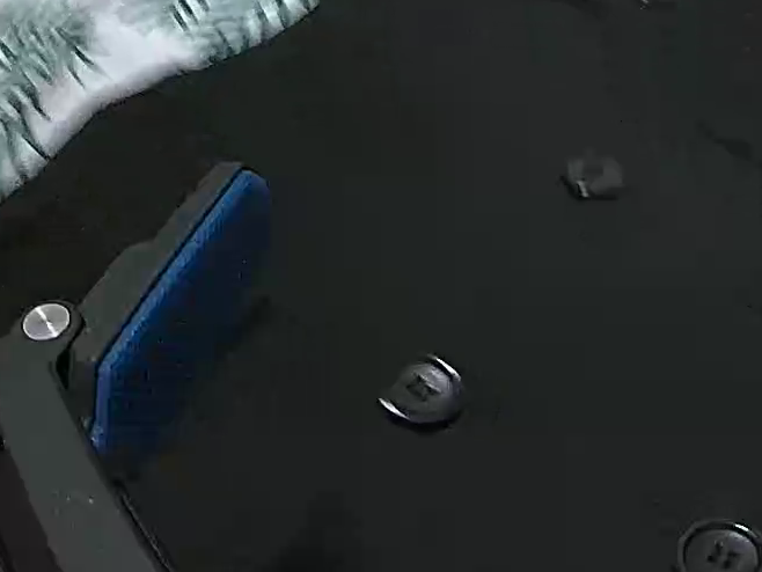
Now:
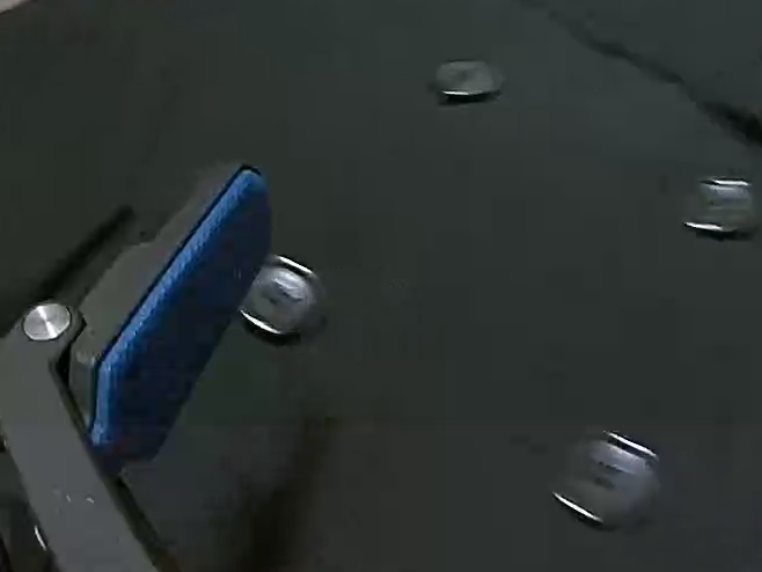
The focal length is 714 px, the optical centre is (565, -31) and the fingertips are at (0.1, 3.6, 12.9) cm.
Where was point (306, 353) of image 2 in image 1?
[431, 438]
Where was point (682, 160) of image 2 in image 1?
out of view
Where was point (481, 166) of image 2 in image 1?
[609, 263]
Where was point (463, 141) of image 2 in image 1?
[593, 238]
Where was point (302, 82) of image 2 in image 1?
[437, 173]
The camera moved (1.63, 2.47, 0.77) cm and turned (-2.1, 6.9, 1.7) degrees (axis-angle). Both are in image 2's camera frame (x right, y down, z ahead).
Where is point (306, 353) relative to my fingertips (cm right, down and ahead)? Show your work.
Same point in image 1: (431, 438)
Lens distortion: too large to triangulate
Estimated depth ≈ 13.5 cm
Right of the camera ≈ -5.8 cm
Down from the camera ≈ 8.6 cm
From the fingertips = (right, down, depth) - fingertips = (-5.8, 8.6, 13.5) - (0.1, 3.6, 12.9) = (-5.9, 5.0, 0.6) cm
Between the fingers? no
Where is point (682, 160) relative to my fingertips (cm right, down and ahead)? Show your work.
Same point in image 1: out of view, so can't triangulate
Estimated depth ≈ 20.2 cm
Right of the camera ≈ 3.4 cm
Down from the camera ≈ 5.6 cm
From the fingertips = (right, down, depth) - fingertips = (3.4, 5.6, 20.2) - (0.1, 3.6, 12.9) = (3.3, 2.0, 7.3) cm
Between the fingers? no
